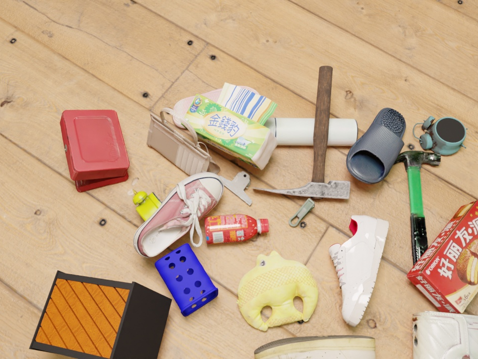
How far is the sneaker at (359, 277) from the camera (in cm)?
95.6
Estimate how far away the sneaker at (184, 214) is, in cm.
92.5
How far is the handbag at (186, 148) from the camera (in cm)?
99.1
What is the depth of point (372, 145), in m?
1.00
